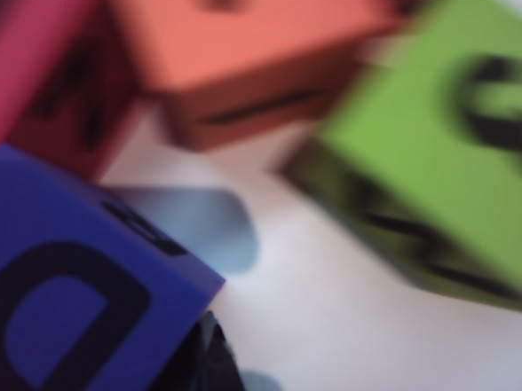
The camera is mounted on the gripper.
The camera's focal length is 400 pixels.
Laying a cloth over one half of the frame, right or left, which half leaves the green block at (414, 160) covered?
right
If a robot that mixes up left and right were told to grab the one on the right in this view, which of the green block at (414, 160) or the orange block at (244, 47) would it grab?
the orange block
